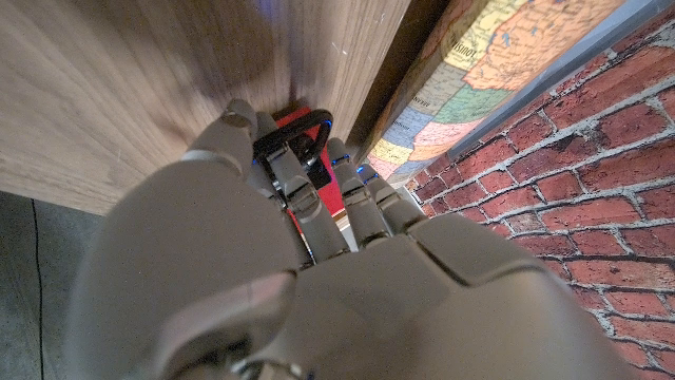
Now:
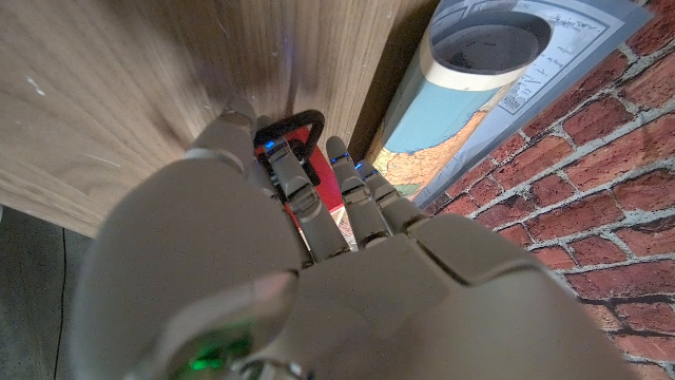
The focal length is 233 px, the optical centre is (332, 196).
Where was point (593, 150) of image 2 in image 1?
out of view
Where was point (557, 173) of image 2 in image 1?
[647, 101]
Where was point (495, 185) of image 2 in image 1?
[545, 123]
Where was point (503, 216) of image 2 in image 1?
[548, 163]
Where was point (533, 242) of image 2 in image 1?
[583, 192]
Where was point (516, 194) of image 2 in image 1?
[573, 134]
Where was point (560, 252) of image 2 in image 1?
[621, 204]
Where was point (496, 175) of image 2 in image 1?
[549, 111]
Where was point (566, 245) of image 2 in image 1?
[634, 195]
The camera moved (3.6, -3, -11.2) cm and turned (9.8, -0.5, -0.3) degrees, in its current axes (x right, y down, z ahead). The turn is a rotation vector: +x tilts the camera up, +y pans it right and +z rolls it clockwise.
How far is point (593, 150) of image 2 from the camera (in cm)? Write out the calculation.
Match in image 1: out of view, so can't triangulate
Depth by eye ~ 45.8 cm
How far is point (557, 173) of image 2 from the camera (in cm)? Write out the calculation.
Match in image 1: (647, 101)
Lens distortion: small
Without the rotation = (647, 101) rotated by (-9.8, 0.5, 0.3) degrees = (637, 146)
Shift in x = 637 - 557 = 80 px
Pixels from centre = 637 - 332 = 305 px
Depth = (focal length * move right - pixels from centre * move ahead) / shift = (233 * 3.6 - 305 * (-11.2)) / 80 = (838.8 - (-3416)) / 80 = 4254.8 / 80 = 53.2 cm
